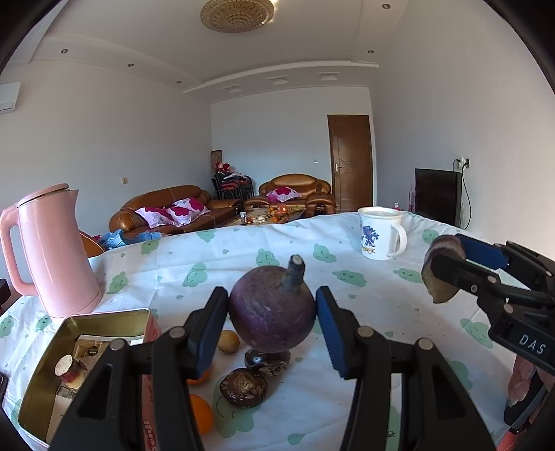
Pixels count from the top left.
so where's the white mug relative to the camera? x, y, z please, in cm, axes x right, y down, z forward.
(21.3, -1.5, 36.9)

